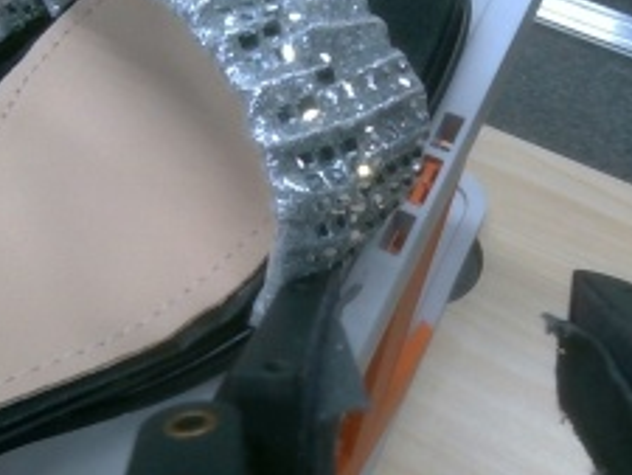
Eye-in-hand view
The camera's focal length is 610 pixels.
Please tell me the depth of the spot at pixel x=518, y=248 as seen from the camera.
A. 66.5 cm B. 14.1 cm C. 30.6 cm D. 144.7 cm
C
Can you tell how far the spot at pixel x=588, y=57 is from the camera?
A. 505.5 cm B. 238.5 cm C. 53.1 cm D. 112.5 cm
D
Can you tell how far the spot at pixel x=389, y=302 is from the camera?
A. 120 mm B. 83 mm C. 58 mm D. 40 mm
A
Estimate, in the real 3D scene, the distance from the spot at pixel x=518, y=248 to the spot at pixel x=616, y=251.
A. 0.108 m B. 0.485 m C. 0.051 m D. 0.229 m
C
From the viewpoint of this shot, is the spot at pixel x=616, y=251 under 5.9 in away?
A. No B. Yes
A
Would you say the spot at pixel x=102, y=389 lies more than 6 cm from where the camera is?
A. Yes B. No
A
